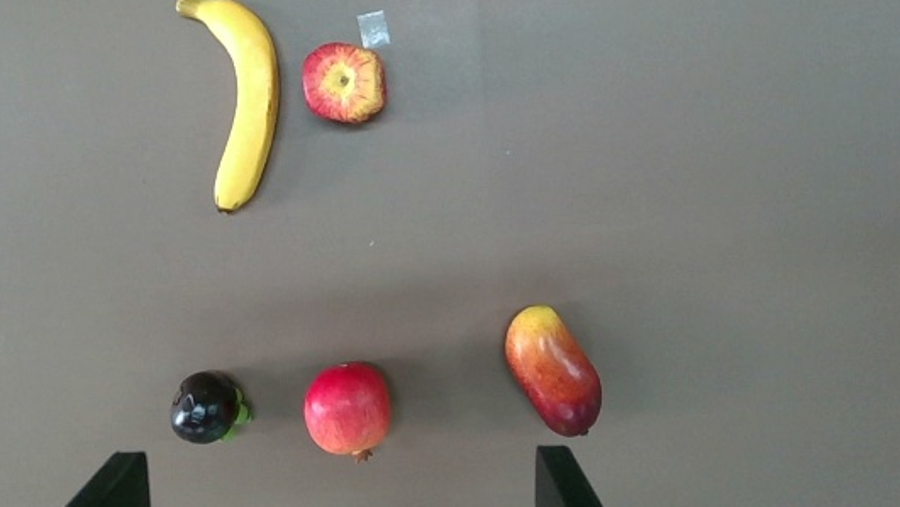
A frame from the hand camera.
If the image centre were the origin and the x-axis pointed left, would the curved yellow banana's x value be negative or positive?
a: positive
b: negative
a
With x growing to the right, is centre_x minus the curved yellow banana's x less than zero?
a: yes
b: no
b
